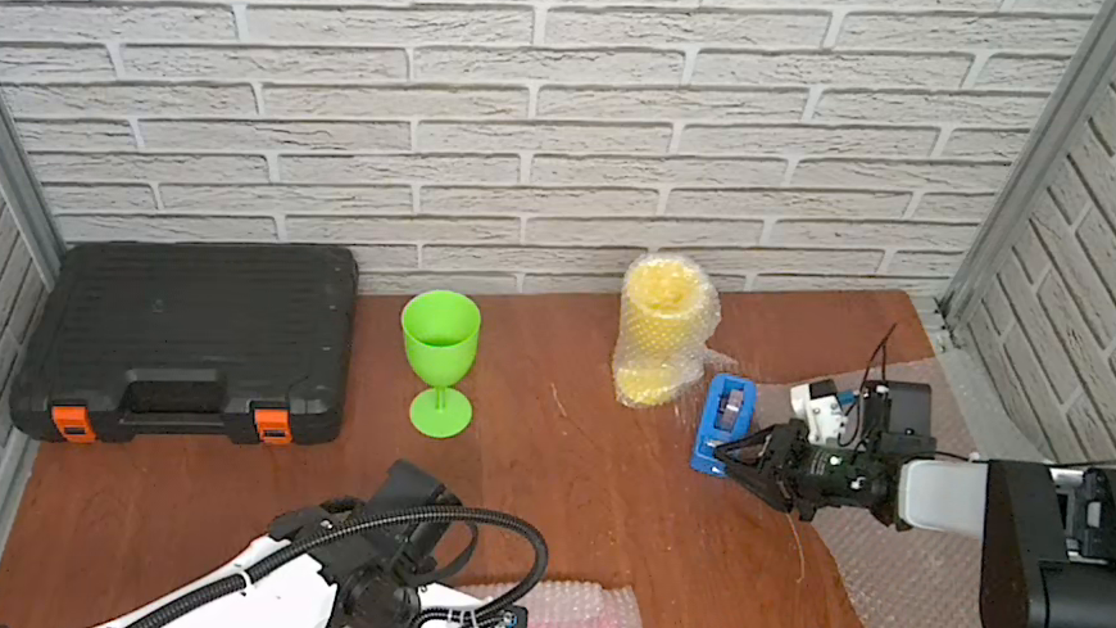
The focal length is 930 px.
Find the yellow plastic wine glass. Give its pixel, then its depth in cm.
(663, 296), 105.3 cm
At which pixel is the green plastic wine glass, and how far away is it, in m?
(440, 329), 1.033 m
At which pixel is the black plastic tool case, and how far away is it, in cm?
(148, 338), 110.5 cm
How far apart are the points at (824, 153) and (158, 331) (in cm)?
82.0
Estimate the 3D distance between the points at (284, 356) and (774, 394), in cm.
58.8
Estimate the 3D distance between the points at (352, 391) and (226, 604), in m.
0.613
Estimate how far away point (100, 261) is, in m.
1.175
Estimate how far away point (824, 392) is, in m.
0.984
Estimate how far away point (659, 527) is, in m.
1.016
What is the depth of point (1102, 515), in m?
0.613
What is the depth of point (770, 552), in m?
0.999
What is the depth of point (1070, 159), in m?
1.050
